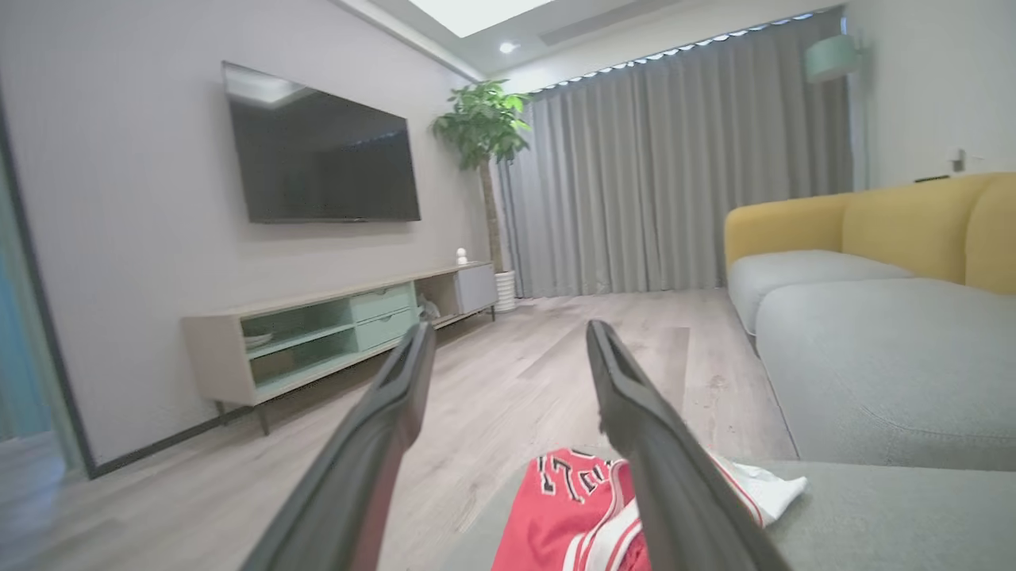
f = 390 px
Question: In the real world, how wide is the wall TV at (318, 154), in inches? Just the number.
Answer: 28.2

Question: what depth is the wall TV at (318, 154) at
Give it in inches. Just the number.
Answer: 80.7

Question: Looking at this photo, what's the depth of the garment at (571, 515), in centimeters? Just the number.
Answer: 30.9

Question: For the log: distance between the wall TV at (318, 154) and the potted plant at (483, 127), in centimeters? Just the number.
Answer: 146.4

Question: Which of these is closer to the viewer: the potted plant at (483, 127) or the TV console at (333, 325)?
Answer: TV console

